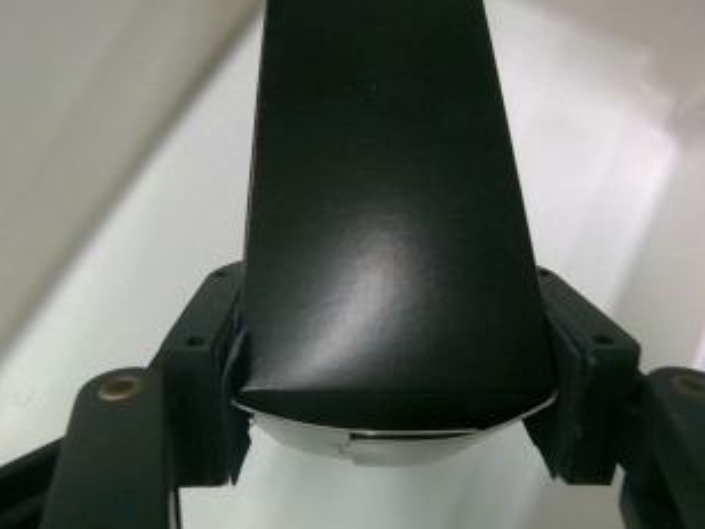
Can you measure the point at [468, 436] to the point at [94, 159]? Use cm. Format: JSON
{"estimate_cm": 15.8}

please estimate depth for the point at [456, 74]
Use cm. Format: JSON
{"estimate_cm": 10.8}

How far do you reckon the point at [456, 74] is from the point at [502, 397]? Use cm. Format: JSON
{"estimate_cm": 6.8}

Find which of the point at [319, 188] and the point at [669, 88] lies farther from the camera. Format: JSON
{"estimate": "point at [669, 88]"}

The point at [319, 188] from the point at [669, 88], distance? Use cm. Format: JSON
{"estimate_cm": 17.1}

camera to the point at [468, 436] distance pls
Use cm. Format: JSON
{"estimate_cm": 7.9}

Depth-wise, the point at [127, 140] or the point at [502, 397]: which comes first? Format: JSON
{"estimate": "point at [502, 397]"}

